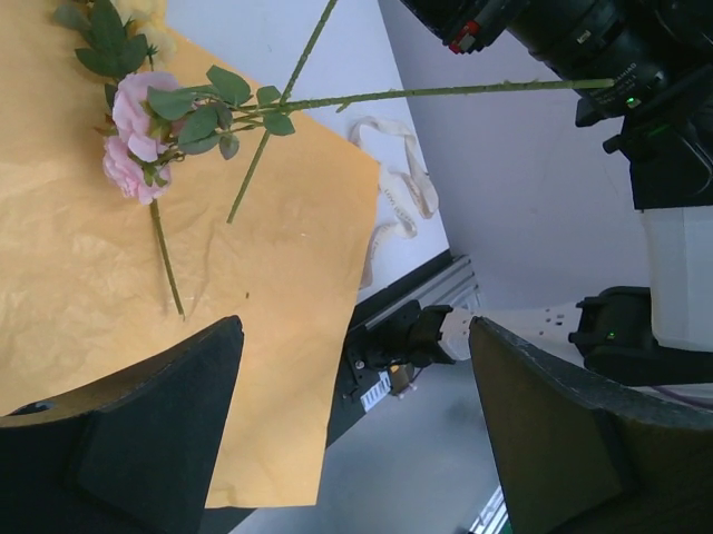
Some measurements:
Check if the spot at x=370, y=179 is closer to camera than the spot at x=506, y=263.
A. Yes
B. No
A
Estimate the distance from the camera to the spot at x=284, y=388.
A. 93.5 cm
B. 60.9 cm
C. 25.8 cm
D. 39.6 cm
B
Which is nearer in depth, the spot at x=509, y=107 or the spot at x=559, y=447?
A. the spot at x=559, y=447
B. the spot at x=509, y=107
A
